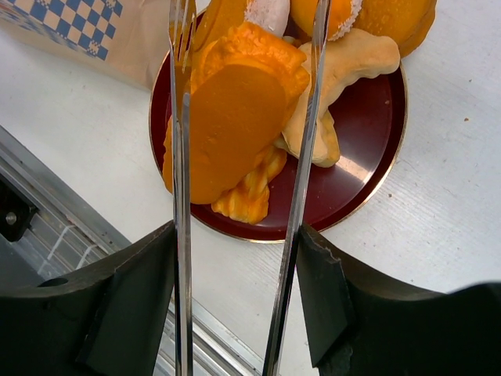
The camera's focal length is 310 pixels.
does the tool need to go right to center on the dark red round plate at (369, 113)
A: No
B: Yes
B: Yes
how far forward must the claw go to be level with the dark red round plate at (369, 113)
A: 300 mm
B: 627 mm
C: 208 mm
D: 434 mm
C: 208 mm
